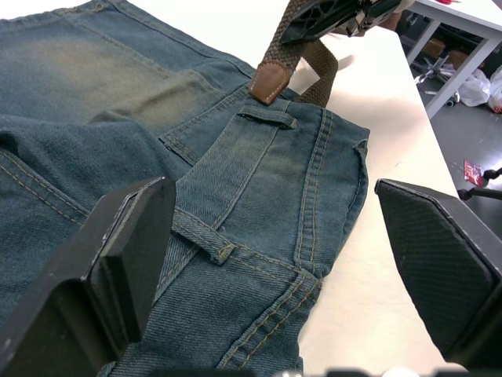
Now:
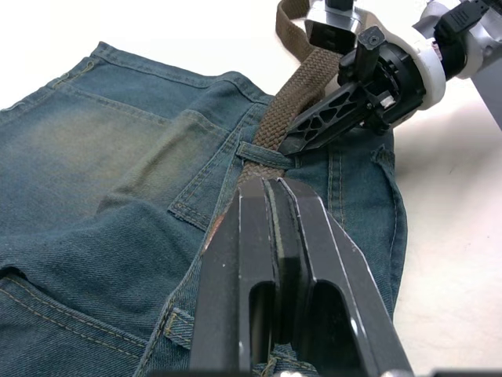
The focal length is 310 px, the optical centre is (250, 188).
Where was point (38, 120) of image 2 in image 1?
[38, 38]
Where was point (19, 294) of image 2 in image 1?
[6, 163]
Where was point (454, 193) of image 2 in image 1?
hidden
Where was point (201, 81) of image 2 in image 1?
[202, 48]
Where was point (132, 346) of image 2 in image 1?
hidden
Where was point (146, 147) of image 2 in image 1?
[143, 85]
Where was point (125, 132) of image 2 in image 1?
[125, 69]
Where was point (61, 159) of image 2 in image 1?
[59, 75]
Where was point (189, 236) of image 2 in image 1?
[173, 157]
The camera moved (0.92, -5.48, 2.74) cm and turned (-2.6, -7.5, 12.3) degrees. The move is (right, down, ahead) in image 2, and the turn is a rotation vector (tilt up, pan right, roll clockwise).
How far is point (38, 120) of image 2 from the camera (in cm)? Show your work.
Match in image 1: (38, 38)
Lens distortion: small
Without the rotation = (38, 38) rotated by (2.6, 7.5, -12.3) degrees = (64, 75)
Parallax in y = 75 − 120 = -45 px
Pixels from centre = 75 − 188 = -113 px
Depth = (focal length × move down − pixels from centre × move ahead) / parallax = (310 × (-5.48) − (-113) × 2.74) / (-45) = (-1698.8 − (-309.62)) / (-45) = -1389.18 / (-45) = 30.9 cm
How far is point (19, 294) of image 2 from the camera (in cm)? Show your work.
Match in image 1: (6, 163)
Lens distortion: small
Without the rotation = (6, 163) rotated by (2.6, 7.5, -12.3) degrees = (64, 196)
Parallax in y = 196 − 294 = -98 px
Pixels from centre = 196 − 188 = 8 px
Depth = (focal length × move down − pixels from centre × move ahead) / parallax = (310 × (-5.48) − 8 × 2.74) / (-98) = (-1698.8 − 21.92) / (-98) = -1720.72 / (-98) = 17.6 cm
